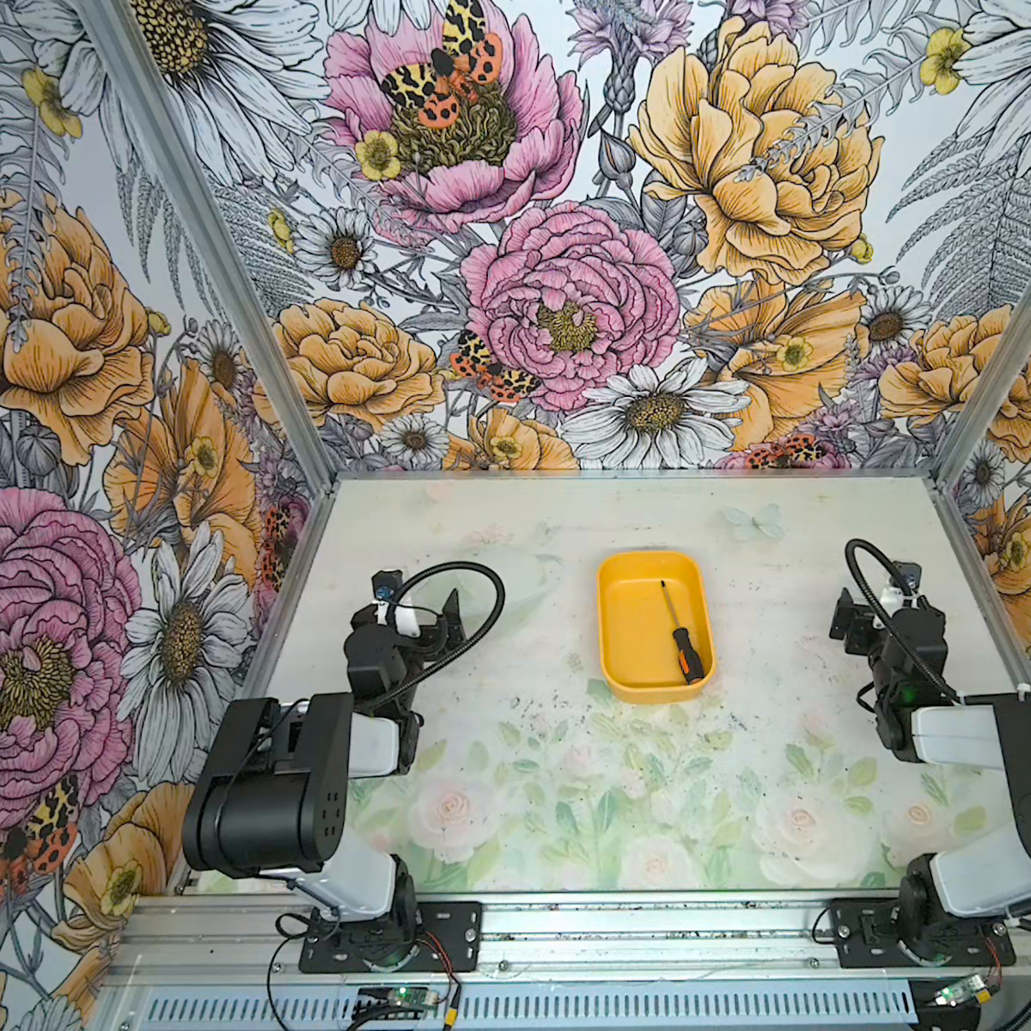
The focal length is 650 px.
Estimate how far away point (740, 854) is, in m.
0.820
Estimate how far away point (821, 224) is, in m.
0.922
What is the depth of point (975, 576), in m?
1.136
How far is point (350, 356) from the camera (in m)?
1.076
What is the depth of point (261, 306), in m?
1.004
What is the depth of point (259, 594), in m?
1.058
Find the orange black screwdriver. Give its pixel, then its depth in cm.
(692, 672), 94.9 cm
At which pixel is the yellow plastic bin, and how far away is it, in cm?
(638, 655), 98.4 cm
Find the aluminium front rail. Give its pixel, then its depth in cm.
(521, 937), 76.6 cm
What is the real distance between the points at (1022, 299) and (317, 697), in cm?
110.6
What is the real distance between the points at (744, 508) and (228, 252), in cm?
90.6
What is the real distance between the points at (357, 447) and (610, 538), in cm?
51.6
